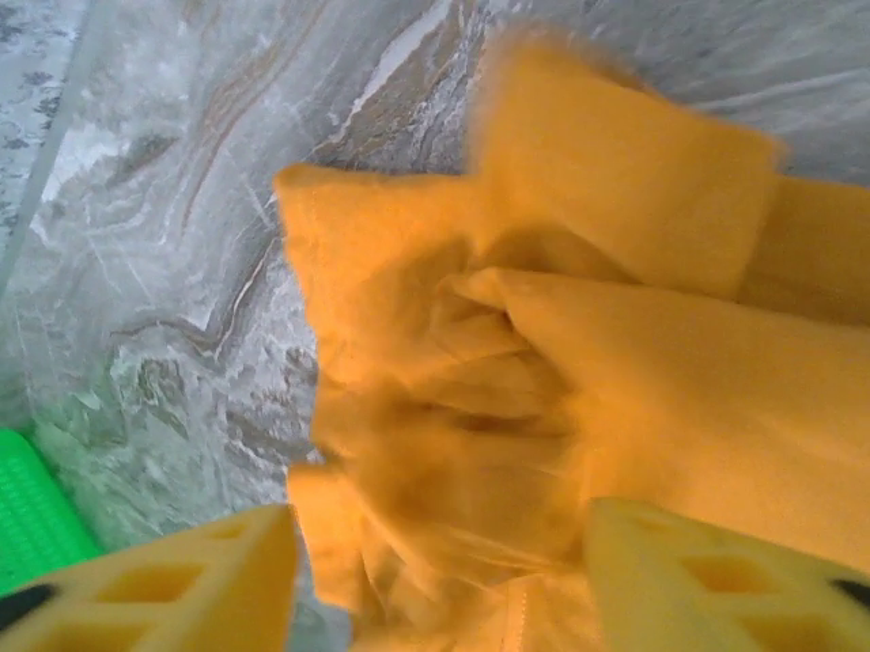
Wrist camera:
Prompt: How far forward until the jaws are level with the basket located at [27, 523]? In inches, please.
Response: 8.8 inches.

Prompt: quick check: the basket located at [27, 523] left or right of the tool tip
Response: Left.

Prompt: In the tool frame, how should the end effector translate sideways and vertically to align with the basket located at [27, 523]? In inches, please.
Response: Left: 12.0 inches, down: 8.9 inches.

